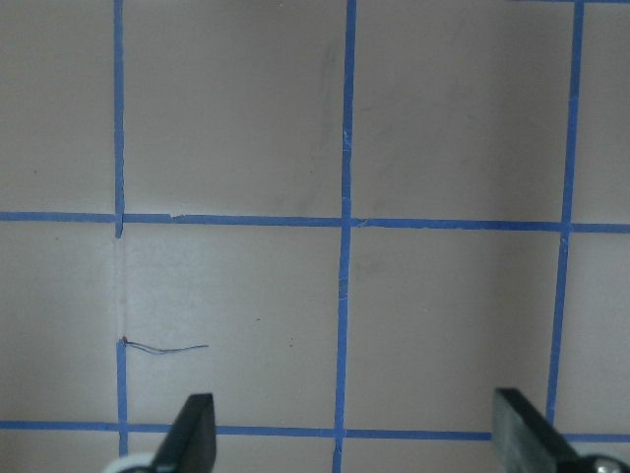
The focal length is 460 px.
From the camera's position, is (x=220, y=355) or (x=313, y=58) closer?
(x=313, y=58)

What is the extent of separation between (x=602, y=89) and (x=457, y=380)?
0.351 metres

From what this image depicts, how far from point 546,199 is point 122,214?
0.461 m

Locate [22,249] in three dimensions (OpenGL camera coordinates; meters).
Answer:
(-0.324, -0.013, -0.503)

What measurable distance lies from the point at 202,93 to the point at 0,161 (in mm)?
233

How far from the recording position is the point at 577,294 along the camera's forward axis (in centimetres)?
50.4

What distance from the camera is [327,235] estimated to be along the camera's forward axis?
500mm

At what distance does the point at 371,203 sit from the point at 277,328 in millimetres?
174

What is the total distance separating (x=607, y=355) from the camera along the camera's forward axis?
1.678 feet

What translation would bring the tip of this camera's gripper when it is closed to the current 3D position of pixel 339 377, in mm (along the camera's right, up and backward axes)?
(14, -101, -357)

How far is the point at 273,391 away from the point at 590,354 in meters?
0.359

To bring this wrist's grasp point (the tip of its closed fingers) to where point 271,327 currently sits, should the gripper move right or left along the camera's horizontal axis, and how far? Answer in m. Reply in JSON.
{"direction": "left", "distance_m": 0.062}

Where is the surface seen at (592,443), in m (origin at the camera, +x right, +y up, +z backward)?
(0.318, -0.237, -0.523)

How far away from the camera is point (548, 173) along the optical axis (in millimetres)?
490

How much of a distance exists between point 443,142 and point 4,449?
1.993 ft

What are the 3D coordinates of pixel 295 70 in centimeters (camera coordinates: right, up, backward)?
(-2.1, 17.6, -48.1)

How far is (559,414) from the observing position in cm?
52.0

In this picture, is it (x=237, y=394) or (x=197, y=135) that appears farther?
(x=237, y=394)

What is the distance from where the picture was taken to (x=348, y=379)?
1.697 ft

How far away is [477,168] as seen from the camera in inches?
19.32

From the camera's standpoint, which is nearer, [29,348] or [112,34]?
[112,34]

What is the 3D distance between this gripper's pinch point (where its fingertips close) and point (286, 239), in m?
0.348

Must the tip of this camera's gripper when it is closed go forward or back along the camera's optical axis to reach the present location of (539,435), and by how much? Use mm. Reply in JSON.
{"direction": "back", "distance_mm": 44}

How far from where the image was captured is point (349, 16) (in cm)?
47.4

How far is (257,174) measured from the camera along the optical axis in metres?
0.493
